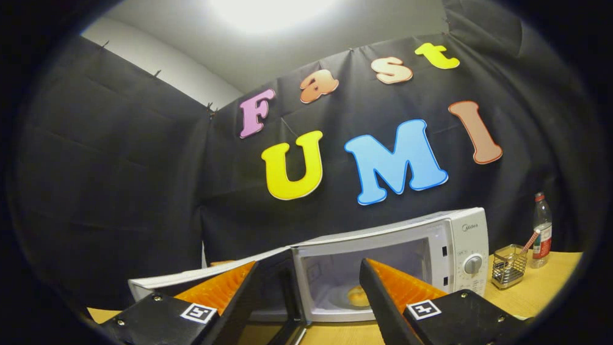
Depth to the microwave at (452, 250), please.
248 millimetres

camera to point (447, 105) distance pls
620 millimetres

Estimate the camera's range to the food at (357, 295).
356 millimetres

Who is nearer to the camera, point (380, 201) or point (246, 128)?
Point (380, 201)

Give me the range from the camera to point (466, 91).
587 millimetres

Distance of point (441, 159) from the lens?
588 millimetres

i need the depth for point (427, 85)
688 millimetres

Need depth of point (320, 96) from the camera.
937 millimetres

